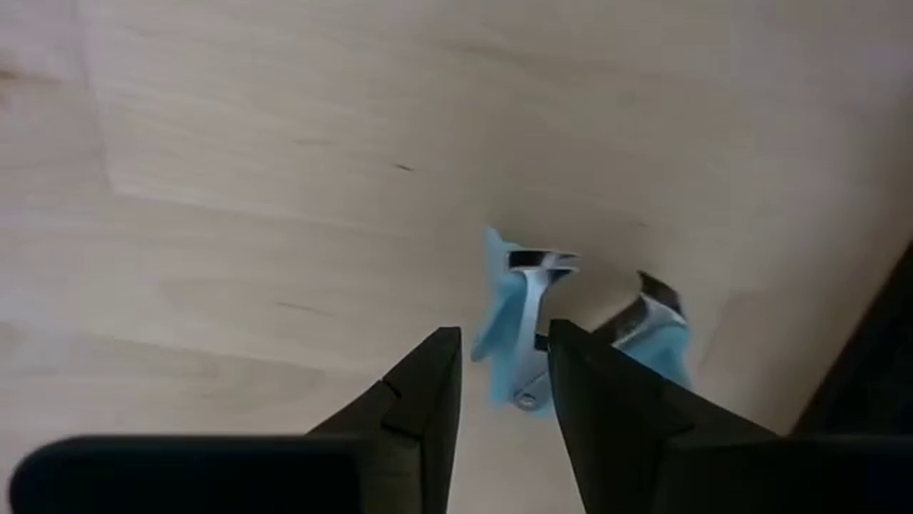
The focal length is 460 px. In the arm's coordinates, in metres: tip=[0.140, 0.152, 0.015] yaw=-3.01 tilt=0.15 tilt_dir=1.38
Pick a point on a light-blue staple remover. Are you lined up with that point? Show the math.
Light-blue staple remover: at (517, 321)
Going straight down, the gripper lands at: (501, 331)
Error right in the picture ≈ 0.003 m
Error up in the picture ≈ 0.005 m
Picture right, in the arm's axes = (cos(yaw), sin(yaw)) = (cos(-3.01), sin(-3.01)) = (-0.991, -0.131)
Picture up, in the arm's axes = (-sin(yaw), cos(yaw)) = (0.131, -0.991)
Move = error right × picture right + error up × picture up = 0.003 × (-0.991, -0.131) + 0.005 × (0.131, -0.991) = (-0.002, -0.005) m
Goal = tip + move = (0.140, 0.152) + (-0.002, -0.005) = (0.138, 0.147) m
Distance to move = √((-0.002)² + (-0.005)²) = 0.005 m
Lined up (within 0.02 m)? 0.005 < 0.02, so yes
